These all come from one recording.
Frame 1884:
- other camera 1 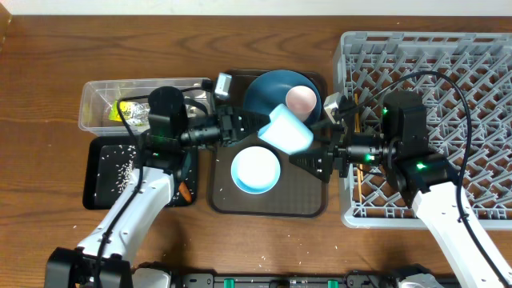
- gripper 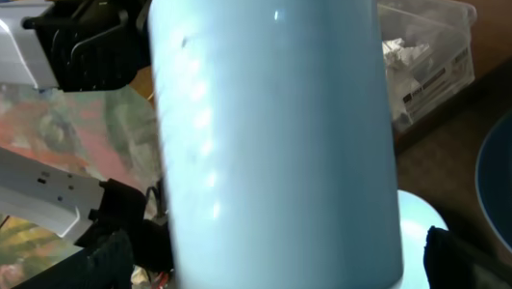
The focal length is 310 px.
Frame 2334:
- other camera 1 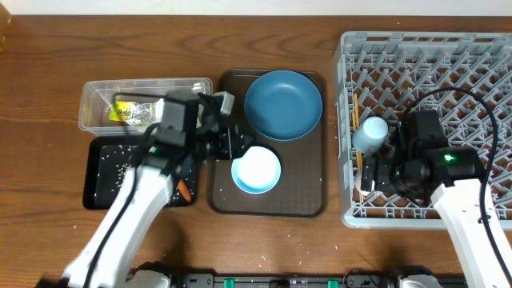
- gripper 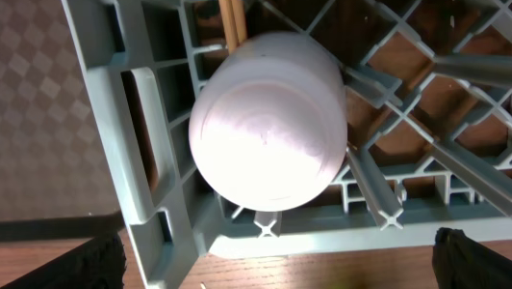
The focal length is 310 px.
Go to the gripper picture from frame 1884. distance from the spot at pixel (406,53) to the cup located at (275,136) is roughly 43.3cm
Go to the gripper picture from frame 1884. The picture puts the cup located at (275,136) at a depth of 6.3cm.
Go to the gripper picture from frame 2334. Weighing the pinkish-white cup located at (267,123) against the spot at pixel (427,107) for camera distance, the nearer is the pinkish-white cup located at (267,123).
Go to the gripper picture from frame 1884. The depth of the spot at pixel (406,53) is 42.3cm.
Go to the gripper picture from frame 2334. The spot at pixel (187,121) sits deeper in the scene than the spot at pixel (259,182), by 7.4cm.
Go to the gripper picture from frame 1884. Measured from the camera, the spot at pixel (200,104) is 6.9cm away.
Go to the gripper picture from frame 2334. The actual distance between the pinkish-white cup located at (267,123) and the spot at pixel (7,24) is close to 21.6cm.
